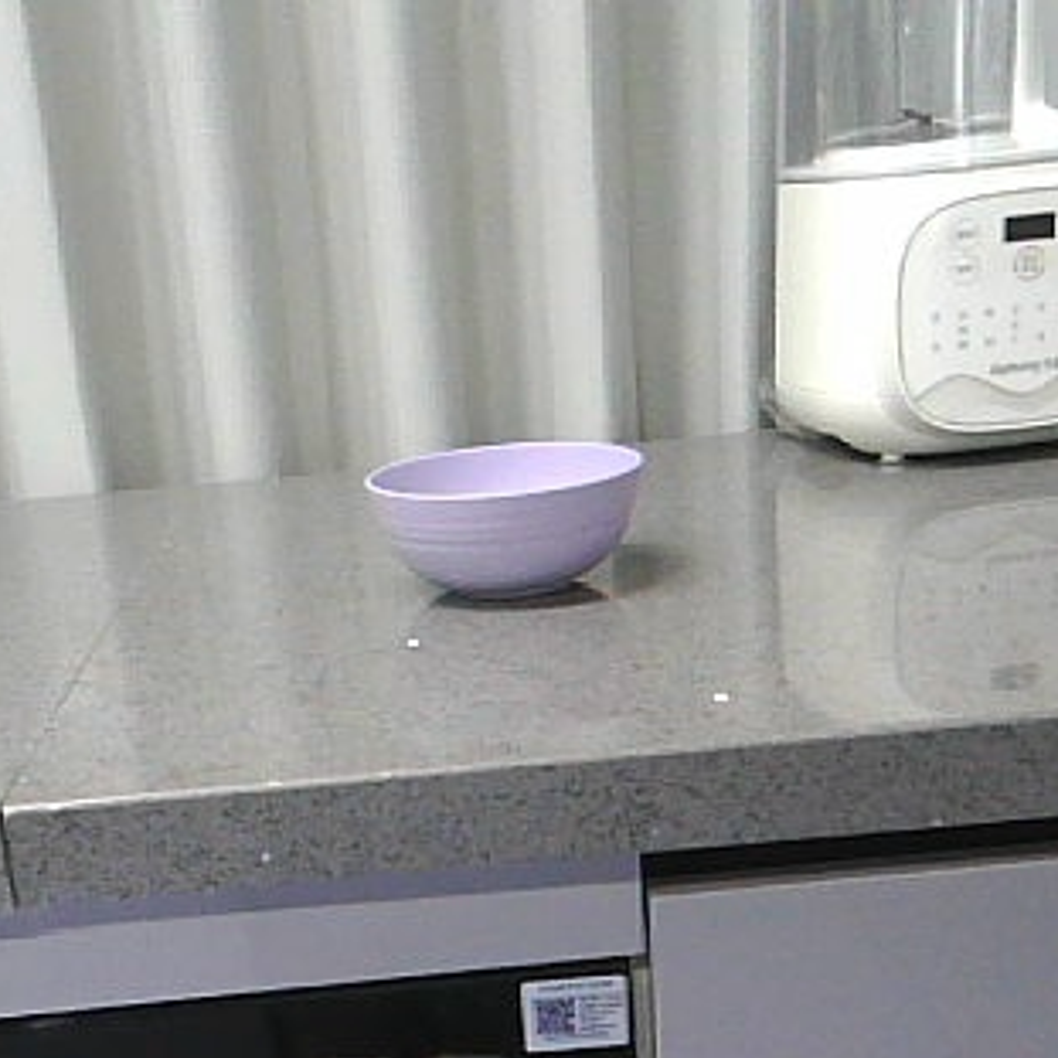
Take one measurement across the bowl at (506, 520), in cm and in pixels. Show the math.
Real size ~ 11.6 cm
Edge pixels: (379, 520), (627, 520)
Size in the image = 627 - 379 = 248 px
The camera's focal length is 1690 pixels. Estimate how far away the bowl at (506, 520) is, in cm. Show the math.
Depth = focal length * real size / size in the image = 1690 * 11.6 / 248 = 79.0 cm
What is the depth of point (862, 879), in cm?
62.9
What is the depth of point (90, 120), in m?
1.147
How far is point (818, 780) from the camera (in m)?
0.604
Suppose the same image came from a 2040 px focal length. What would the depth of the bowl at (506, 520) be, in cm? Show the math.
Depth = focal length * real size / size in the image = 2040 * 11.6 / 248 = 95.4 cm
